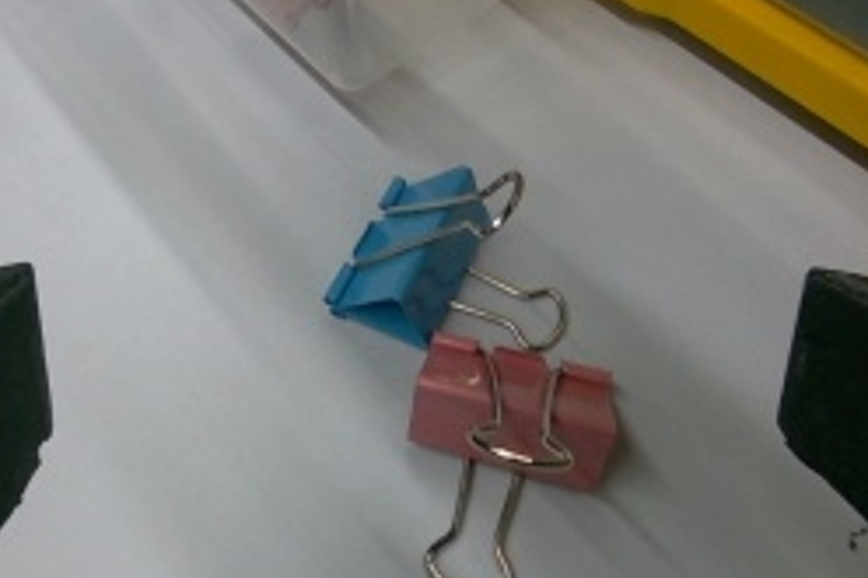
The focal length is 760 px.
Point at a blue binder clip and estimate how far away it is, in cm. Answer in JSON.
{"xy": [397, 281], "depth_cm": 17.3}
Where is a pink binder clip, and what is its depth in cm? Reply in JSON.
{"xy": [505, 411], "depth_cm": 16.2}
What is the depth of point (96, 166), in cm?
22.5
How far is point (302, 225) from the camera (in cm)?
20.8
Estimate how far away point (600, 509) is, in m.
0.162
